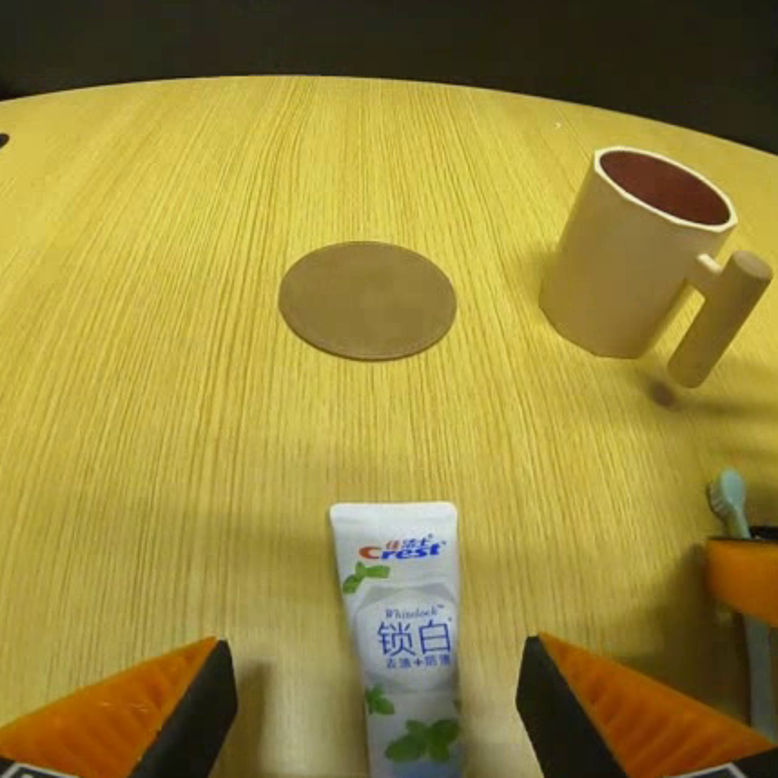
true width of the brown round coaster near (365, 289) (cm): 8.3
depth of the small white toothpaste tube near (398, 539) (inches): 7.1
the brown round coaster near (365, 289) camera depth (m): 0.265
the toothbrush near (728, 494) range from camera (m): 0.212
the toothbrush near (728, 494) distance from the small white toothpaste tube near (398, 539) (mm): 144
